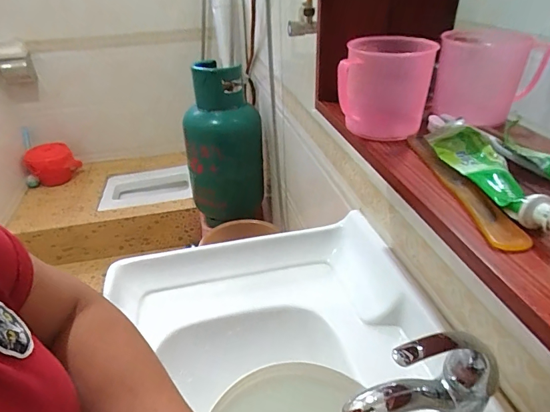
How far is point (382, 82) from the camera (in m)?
0.383
